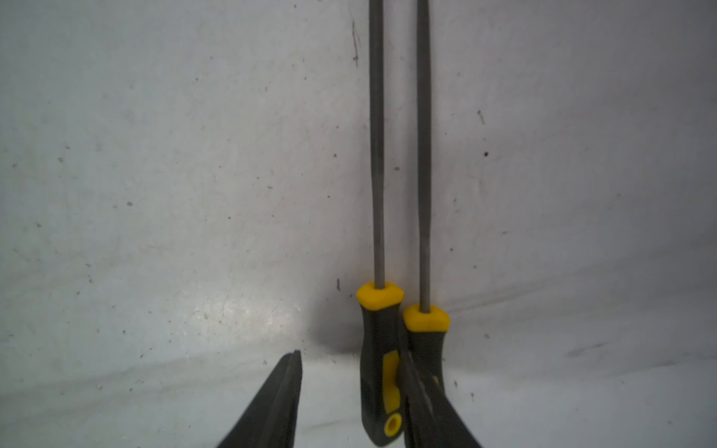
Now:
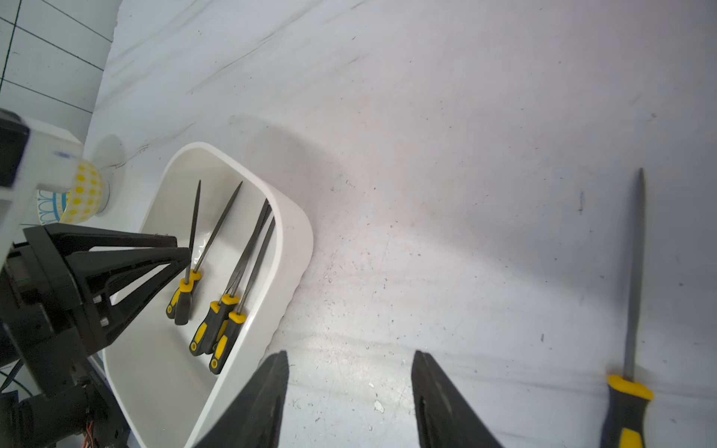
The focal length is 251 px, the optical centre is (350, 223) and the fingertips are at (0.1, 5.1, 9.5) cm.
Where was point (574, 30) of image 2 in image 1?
out of view
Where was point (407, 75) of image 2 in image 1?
out of view
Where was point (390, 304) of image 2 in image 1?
[111, 305]
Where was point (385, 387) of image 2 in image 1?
[149, 434]
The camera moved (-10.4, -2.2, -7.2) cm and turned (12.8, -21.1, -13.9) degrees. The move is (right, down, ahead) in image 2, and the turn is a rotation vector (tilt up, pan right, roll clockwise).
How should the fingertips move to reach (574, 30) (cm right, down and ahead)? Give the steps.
Match in image 1: out of view, so can't triangulate
Depth by eye ≈ 18.0 cm
Right of the camera ≈ 16.1 cm
Down from the camera ≈ -13.0 cm
From the fingertips = (right, down, depth) - fingertips = (16.1, -13.0, 18.0) - (0.1, 5.1, 9.5) = (16.0, -18.1, 8.5) cm
Is that point where the fingertips would close? no
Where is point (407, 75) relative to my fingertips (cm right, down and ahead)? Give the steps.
Match in image 1: out of view, so can't triangulate
Depth by eye ≈ 22.9 cm
Right of the camera ≈ 5.2 cm
Down from the camera ≈ -12.6 cm
From the fingertips = (right, down, depth) - fingertips = (5.2, -12.6, 22.9) - (0.1, 5.1, 9.5) = (5.1, -17.7, 13.4) cm
Is that point where the fingertips would close? no
